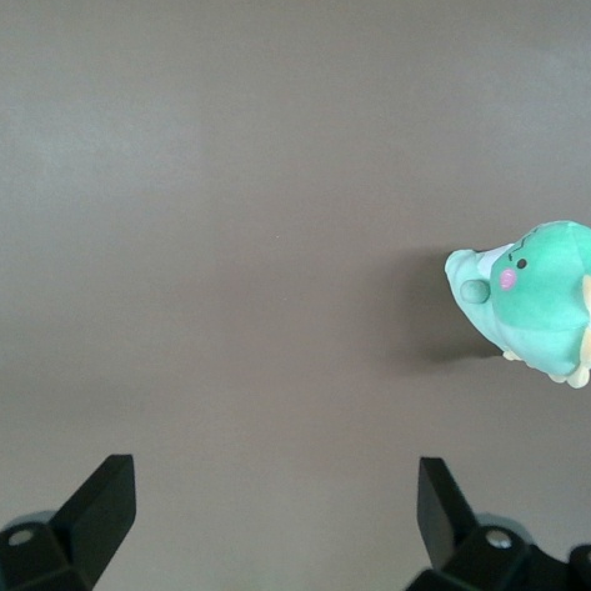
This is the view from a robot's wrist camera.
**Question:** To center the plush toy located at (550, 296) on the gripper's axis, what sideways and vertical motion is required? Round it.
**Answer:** It's 0.19m right and 0.03m up.

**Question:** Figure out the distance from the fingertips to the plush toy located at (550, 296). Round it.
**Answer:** 0.28m away.

